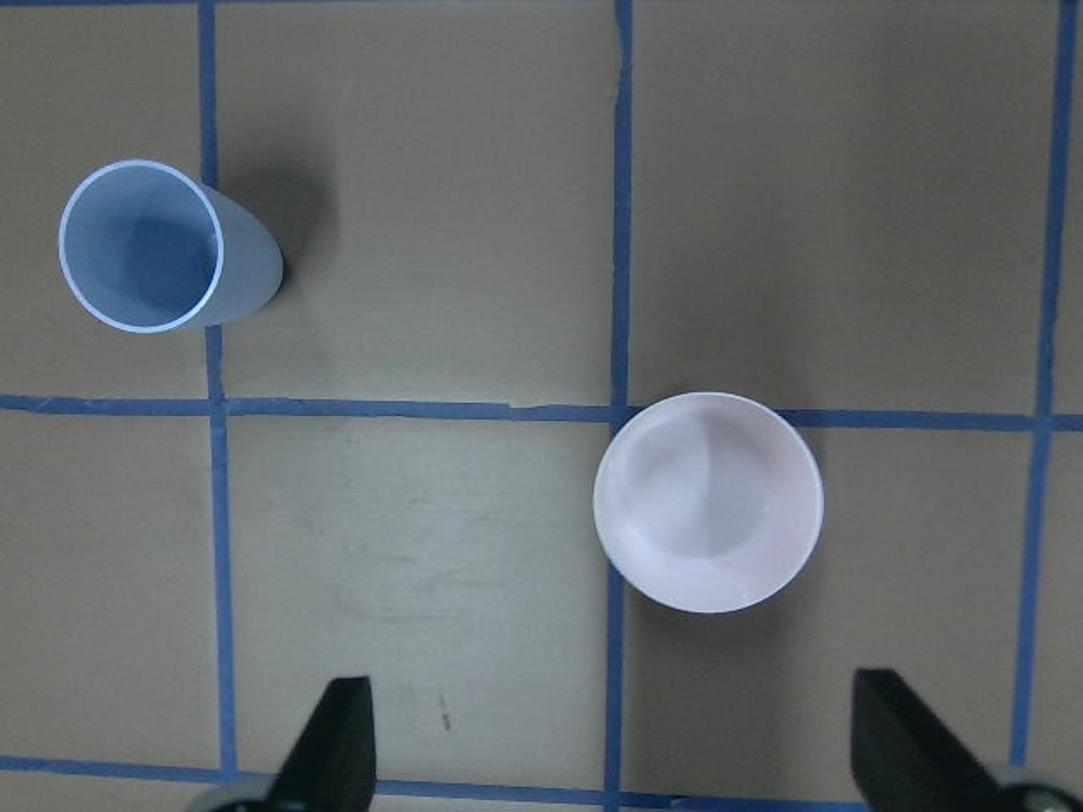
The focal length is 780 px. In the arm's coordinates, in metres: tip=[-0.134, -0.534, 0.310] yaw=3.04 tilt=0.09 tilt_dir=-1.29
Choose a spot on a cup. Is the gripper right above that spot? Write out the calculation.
Cup: pixel (163, 254)
Going straight down, the gripper lands at: (588, 489)
Error right in the picture: about -0.235 m
Error up in the picture: about 0.140 m
Picture right, in the arm's axes = (cos(yaw), sin(yaw)) = (cos(3.04), sin(3.04)) = (-0.995, 0.101)
Picture up, in the arm's axes = (-sin(yaw), cos(yaw)) = (-0.101, -0.995)
Move = error right * picture right + error up * picture up = -0.235 * (-0.995, 0.101) + 0.140 * (-0.101, -0.995) = (0.220, -0.163) m
New position = tip + move = (-0.134, -0.534) + (0.220, -0.163) = (0.086, -0.697) m
Distance to move = sqrt(0.220^2 + (-0.163)^2) = 0.274 m
Lined up (within 0.02 m)? 0.274 >= 0.02, so no
